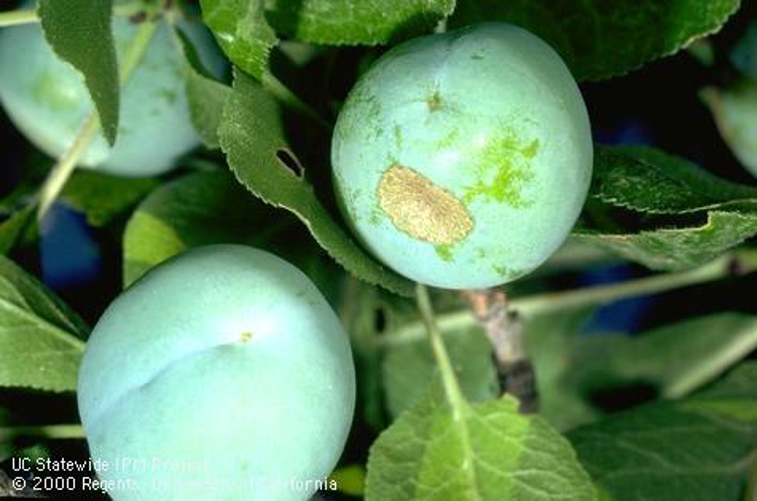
Prompt: Which object, the green leaf at (282, 181) or the twig at (505, 345), has more distance to the camera? Reply in plain English.
Response: Of the green leaf at (282, 181) and the twig at (505, 345), the one farther from the camera is the twig.

Prompt: checking depth order, the surface at (204, 198) or the green plum at (462, 157) nearer the camera? Reply in plain English.
Response: Of the surface at (204, 198) and the green plum at (462, 157), the camera is closer to the green plum at (462, 157).

Prompt: How much distance separates the camera from the surface at (407, 69)? Reply in plain English.
Response: The surface at (407, 69) lies at roughly 28.3 centimetres from the camera.

